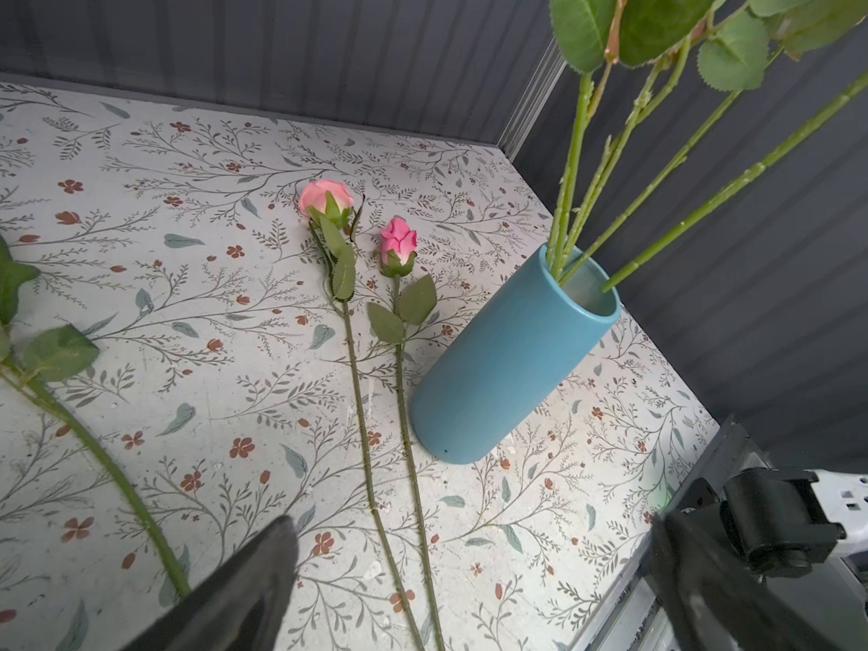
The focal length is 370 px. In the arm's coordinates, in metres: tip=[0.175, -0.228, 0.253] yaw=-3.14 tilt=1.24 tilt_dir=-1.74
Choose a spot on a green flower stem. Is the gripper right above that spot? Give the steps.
Green flower stem: pixel (402, 408)
Spot straight below the gripper: (320, 628)
Error right in the image ≈ 0.035 m
Error up in the image ≈ 0.167 m
Image right, in the arm's axes = (cos(yaw), sin(yaw)) = (cos(-3.14), sin(-3.14)) = (-1.000, -0.002)
Image up, in the arm's axes = (-sin(yaw), cos(yaw)) = (0.002, -1.000)
Move = error right * image right + error up * image up = 0.035 * (-1.000, -0.002) + 0.167 * (0.002, -1.000) = (-0.035, -0.167) m
Goal = tip + move = (0.175, -0.228) + (-0.035, -0.167) = (0.140, -0.395) m
Distance to move = sqrt((-0.035)^2 + (-0.167)^2) = 0.171 m
Lined up (within 0.02 m)? 0.171 >= 0.02, so no
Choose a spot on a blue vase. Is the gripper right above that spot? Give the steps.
Blue vase: pixel (539, 326)
Spot straight below the gripper: (320, 628)
Error right in the image ≈ 0.073 m
Error up in the image ≈ 0.136 m
Image right, in the arm's axes = (cos(yaw), sin(yaw)) = (cos(-3.14), sin(-3.14)) = (-1.000, -0.002)
Image up, in the arm's axes = (-sin(yaw), cos(yaw)) = (0.002, -1.000)
Move = error right * image right + error up * image up = 0.073 * (-1.000, -0.002) + 0.136 * (0.002, -1.000) = (-0.073, -0.136) m
Goal = tip + move = (0.175, -0.228) + (-0.073, -0.136) = (0.102, -0.364) m
Distance to move = sqrt((-0.073)^2 + (-0.136)^2) = 0.154 m
Lined up (within 0.02 m)? 0.154 >= 0.02, so no
